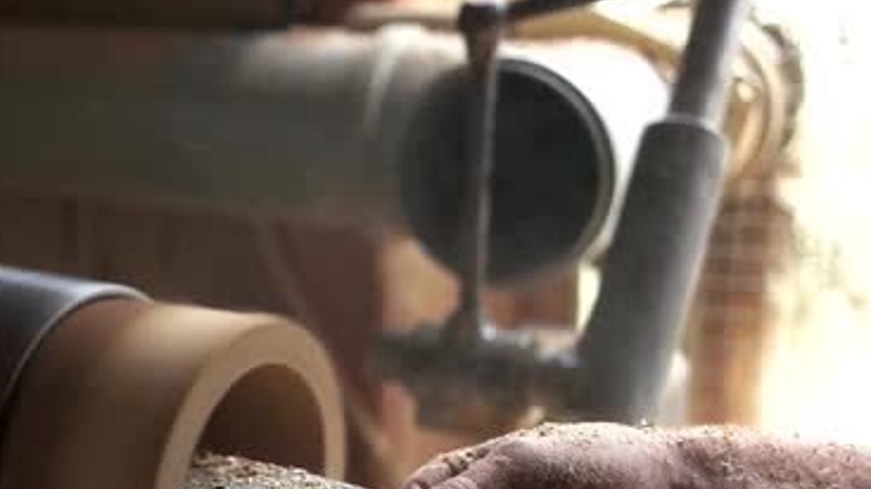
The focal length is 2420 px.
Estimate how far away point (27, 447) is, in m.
0.881
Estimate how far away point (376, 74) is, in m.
1.322
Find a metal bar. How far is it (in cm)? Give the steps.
Location: (478, 162)
Opposite edges: (468, 343), (485, 3)
Apparent size = √((485 − 468)² + (343 − 3)²) = 340 px
Actual size ≈ 17.6 cm
Distance = focal length × actual size / apparent size = 2420 × 17.6 / 340 = 125.3 cm
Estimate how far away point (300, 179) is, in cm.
135.9
